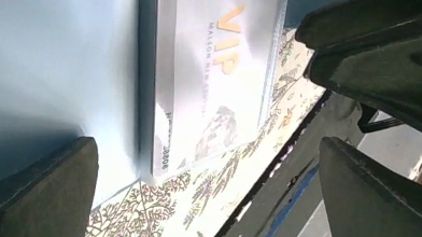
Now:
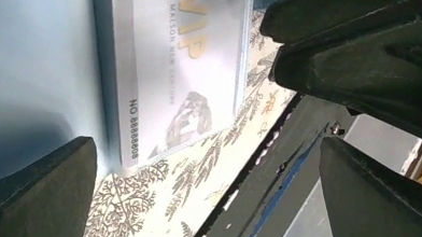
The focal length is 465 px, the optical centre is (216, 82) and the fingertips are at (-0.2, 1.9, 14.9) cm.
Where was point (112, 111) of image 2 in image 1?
[147, 122]
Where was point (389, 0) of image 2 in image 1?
[416, 14]
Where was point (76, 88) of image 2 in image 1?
[115, 100]
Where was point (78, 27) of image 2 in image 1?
[123, 42]
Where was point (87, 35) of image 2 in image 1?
[131, 50]
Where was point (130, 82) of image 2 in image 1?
[168, 95]
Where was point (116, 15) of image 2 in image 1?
[160, 32]
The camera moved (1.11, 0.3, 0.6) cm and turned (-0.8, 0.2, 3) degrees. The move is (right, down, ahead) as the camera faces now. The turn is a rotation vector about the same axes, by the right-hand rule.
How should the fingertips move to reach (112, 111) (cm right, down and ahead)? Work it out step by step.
In image 1: (147, 122)
Lens distortion: small
With the camera's turn undone = (147, 122) rotated by (0.8, -0.2, -3) degrees = (147, 119)
Disparity in x = 147 − 112 = 35 px
Pixels from centre = 147 − 216 = -69 px
Depth = (focal length × move right − pixels from centre × move ahead) ÷ disparity = (465 × 1.11 − (-69) × 0.6) ÷ 35 = (516.15 − (-41.4)) ÷ 35 = 557.55 ÷ 35 = 15.9 cm
Right of the camera = (x − centre x) × depth ÷ focal length = (112 − 216) × 15.9 ÷ 465 = -3.6 cm
Down from the camera = (y − centre y) × depth ÷ focal length = (111 − 82) × 15.9 ÷ 465 = 1.0 cm
Offset = (right, down, depth) − fingertips = (-3.6, 1.0, 15.9) − (-0.2, 1.9, 14.9) = (-3.4, -0.9, 1.0) cm
Would closing now pinch that exact spot? maybe
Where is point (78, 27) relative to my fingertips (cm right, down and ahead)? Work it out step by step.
In image 1: (123, 42)
Lens distortion: small
With the camera's turn undone = (123, 42) rotated by (0.8, -0.2, -3) degrees = (119, 40)
Disparity in x = 119 − 78 = 41 px
Pixels from centre = 119 − 216 = -97 px
Depth = (focal length × move right − pixels from centre × move ahead) ÷ disparity = (465 × 1.11 − (-97) × 0.6) ÷ 41 = (516.15 − (-58.2)) ÷ 41 = 574.35 ÷ 41 = 14.0 cm
Right of the camera = (x − centre x) × depth ÷ focal length = (78 − 216) × 14.0 ÷ 465 = -4.2 cm
Down from the camera = (y − centre y) × depth ÷ focal length = (27 − 82) × 14.0 ÷ 465 = -1.7 cm
Offset = (right, down, depth) − fingertips = (-4.2, -1.7, 14.0) − (-0.2, 1.9, 14.9) = (-4.0, -3.6, -0.9) cm
Would closing now pinch that exact spot? no
